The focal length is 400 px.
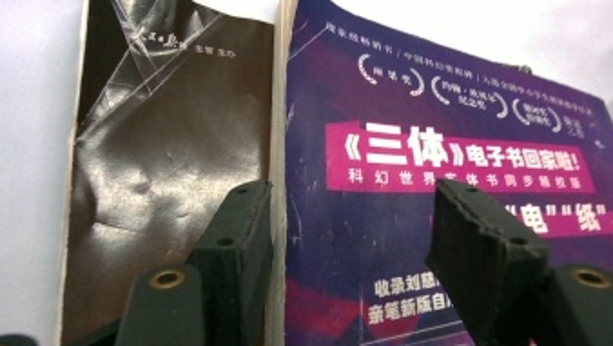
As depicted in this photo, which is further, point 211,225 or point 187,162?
point 187,162

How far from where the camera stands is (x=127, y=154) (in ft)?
0.34

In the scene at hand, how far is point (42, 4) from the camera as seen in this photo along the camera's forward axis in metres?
0.13

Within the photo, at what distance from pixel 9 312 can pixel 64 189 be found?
0.104ft

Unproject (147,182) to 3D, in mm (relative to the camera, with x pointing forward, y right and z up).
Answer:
(105, -42, -2)

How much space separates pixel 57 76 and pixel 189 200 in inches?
2.25

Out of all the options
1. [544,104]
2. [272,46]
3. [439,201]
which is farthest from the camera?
[544,104]

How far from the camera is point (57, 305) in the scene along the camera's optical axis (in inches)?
3.70

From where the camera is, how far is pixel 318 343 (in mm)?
97

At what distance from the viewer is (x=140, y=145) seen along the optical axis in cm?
10.8

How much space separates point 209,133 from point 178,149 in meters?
0.01

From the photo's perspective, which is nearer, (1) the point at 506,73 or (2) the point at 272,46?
(2) the point at 272,46

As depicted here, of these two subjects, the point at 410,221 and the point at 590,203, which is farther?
the point at 590,203

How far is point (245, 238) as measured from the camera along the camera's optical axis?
7.2 centimetres

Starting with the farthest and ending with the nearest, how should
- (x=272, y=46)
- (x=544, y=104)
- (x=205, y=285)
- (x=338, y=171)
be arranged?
(x=544, y=104), (x=272, y=46), (x=338, y=171), (x=205, y=285)

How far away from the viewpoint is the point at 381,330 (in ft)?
0.34

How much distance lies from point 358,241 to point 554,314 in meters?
0.06

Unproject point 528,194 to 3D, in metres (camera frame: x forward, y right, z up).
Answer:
(0.151, 0.088, -0.009)

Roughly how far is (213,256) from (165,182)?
0.05m

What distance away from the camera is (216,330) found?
2.77 inches

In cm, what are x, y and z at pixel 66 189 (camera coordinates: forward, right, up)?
(9.8, -5.9, -0.4)

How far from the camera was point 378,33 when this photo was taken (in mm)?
162

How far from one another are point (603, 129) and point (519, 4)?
0.339 ft
